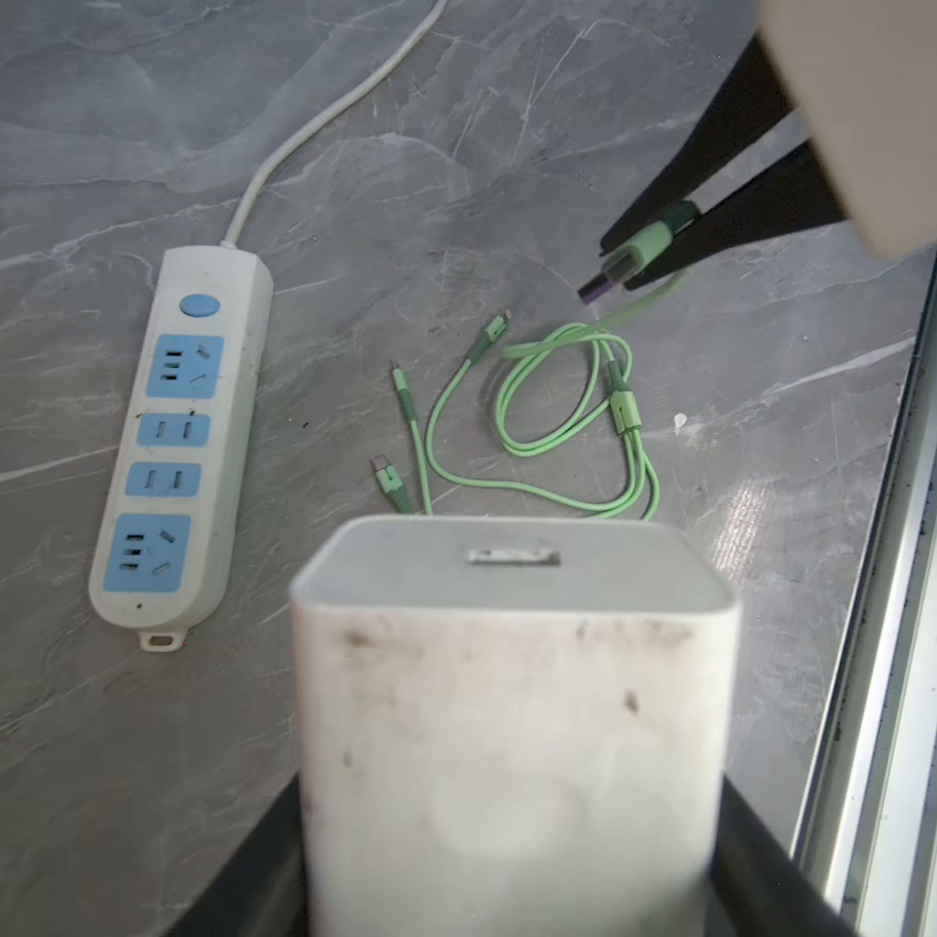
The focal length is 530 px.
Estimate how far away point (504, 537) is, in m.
0.078
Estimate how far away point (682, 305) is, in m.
0.337
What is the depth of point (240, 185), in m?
0.340
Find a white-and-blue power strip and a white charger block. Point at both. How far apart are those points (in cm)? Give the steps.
White-and-blue power strip: pixel (181, 439), depth ≈ 25.9 cm
White charger block: pixel (511, 696), depth ≈ 5.9 cm
Offset across the image ≈ 16.6 cm
Depth offset = 25.9 - 5.9 = 20.0 cm
Straight-line distance = sqrt(offset across the image^2 + depth offset^2) = sqrt(16.6^2 + 20.0^2) = 26.0 cm
